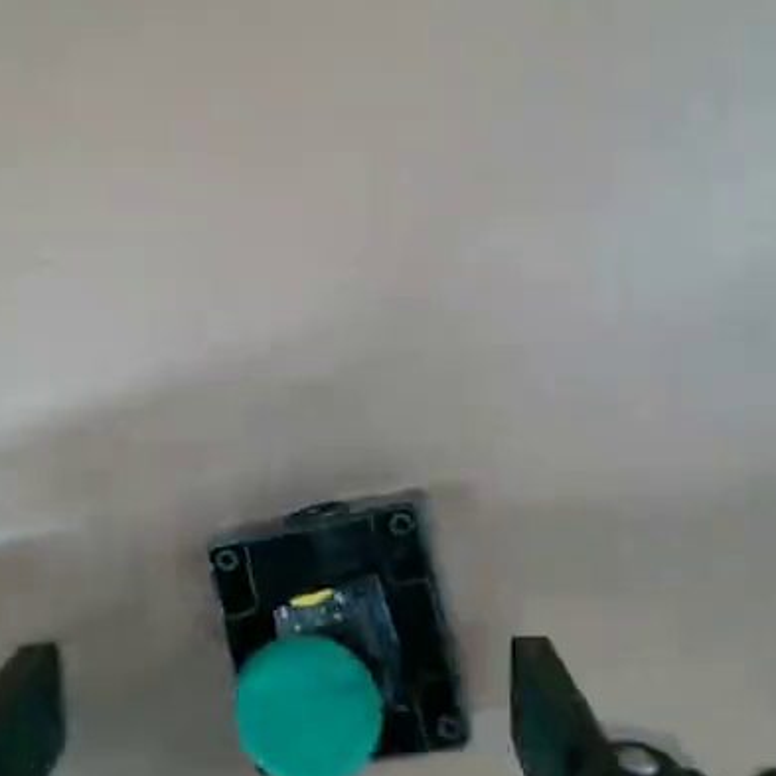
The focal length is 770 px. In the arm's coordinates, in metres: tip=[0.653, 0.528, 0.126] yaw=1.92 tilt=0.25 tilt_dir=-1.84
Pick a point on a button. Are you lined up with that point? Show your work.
Button: at (328, 660)
Where the gripper would land: (364, 559)
Offset right in the picture ≈ -0.004 m
Offset up in the picture ≈ -0.020 m
Picture right, in the arm's axes = (cos(yaw), sin(yaw)) = (cos(1.92), sin(1.92)) = (-0.342, 0.940)
Picture up, in the arm's axes = (-sin(yaw), cos(yaw)) = (-0.940, -0.342)
Move = offset right × picture right + offset up × picture up = -0.004 × (-0.342, 0.940) + (-0.020) × (-0.940, -0.342) = (0.020, 0.003) m
Target = tip + move = (0.653, 0.528) + (0.020, 0.003) = (0.673, 0.531) m
Distance to move = √(0.020² + 0.003²) = 0.02022 m
Lined up (within 0.02 m)? 0.02022 ≥ 0.02, so no
